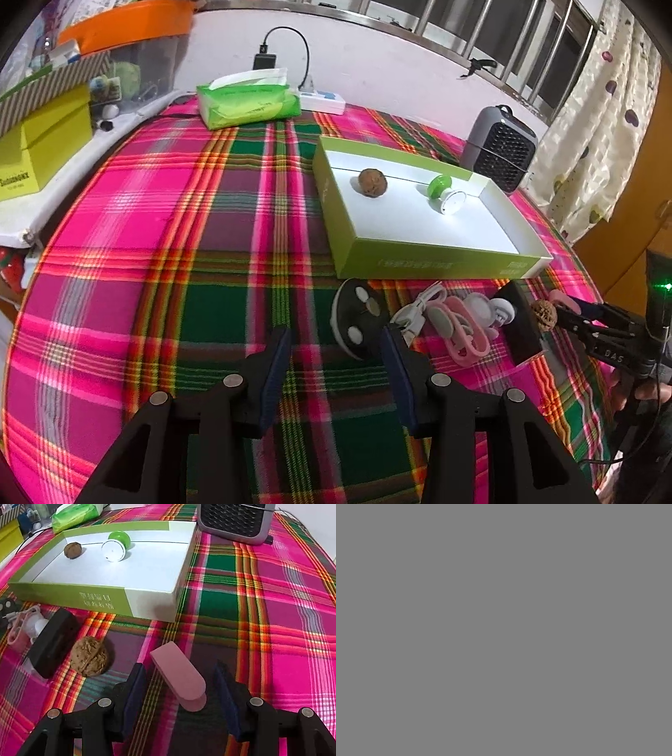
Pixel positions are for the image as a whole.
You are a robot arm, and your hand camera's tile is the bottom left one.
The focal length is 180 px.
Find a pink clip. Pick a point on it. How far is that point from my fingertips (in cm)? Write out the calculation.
Where the fingertips would meet: at (179, 672), depth ≈ 12.9 cm
Pink clip: at (180, 679), depth ≈ 10.2 cm
Forward = object depth - fingertip depth = 10.2 - 12.9 = -2.7 cm
Right of the fingertips ≈ 0.0 cm
Down from the fingertips ≈ -0.3 cm
Straight-line distance = sqrt(forward^2 + right^2 + down^2) = sqrt((-2.7)^2 + 0.0^2 + (-0.3)^2) = 2.7 cm
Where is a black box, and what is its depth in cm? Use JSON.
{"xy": [53, 641], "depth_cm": 11.8}
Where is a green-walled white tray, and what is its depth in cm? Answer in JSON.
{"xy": [98, 599], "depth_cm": 14.5}
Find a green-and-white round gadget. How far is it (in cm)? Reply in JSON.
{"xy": [116, 547], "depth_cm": 19.8}
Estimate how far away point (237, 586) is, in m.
0.182
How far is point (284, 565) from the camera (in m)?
0.213
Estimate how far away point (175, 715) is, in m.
0.107
